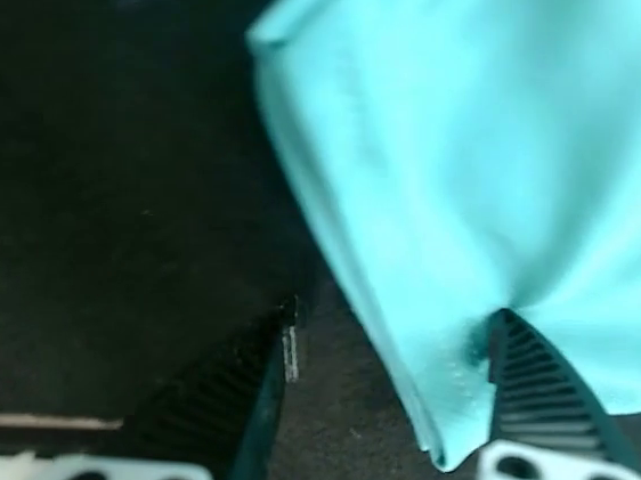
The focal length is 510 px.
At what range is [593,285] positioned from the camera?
0.429ft

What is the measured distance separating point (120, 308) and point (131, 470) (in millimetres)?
75

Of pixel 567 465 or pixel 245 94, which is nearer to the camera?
pixel 567 465

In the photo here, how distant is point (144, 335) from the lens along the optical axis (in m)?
0.149

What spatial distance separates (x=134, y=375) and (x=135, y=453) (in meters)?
0.077

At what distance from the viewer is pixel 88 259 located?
0.138 m

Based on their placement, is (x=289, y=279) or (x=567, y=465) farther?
(x=289, y=279)

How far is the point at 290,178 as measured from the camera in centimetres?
11.9

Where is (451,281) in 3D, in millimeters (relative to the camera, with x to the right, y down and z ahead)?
(35, 11, 134)

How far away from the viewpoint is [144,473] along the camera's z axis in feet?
0.249

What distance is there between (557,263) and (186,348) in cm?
10.4

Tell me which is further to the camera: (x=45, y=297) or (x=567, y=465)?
(x=45, y=297)

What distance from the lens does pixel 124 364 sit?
156 mm

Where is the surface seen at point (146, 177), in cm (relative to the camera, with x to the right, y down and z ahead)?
(-4.1, -1.5, 12.4)

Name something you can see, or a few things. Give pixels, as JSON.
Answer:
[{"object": "shirt", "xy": [484, 130]}]

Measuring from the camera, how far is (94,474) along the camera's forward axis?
76 mm

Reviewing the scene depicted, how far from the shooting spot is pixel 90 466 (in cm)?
7.7

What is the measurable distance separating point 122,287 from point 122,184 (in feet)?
0.101
